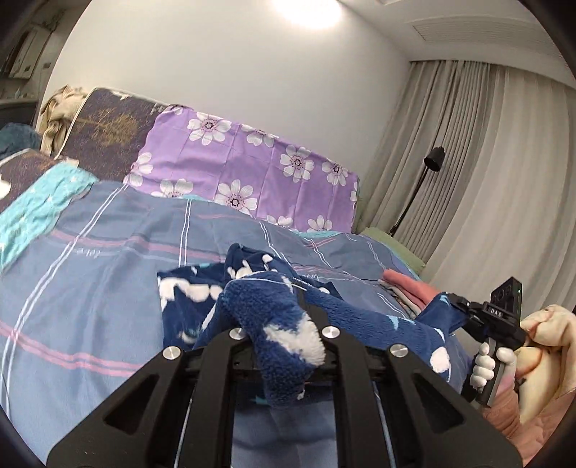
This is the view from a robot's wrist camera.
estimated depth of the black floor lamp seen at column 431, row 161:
112.4 centimetres
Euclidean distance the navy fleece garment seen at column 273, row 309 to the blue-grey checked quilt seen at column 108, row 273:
40.8 centimetres
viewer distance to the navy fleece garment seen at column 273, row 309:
8.4 centimetres
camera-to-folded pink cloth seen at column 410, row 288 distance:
64.2 centimetres
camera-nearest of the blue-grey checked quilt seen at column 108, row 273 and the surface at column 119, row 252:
the blue-grey checked quilt seen at column 108, row 273
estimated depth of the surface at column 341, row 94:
140.7 centimetres
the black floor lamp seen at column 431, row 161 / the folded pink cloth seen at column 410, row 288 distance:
94.5 centimetres
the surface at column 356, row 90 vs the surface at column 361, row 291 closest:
the surface at column 361, row 291
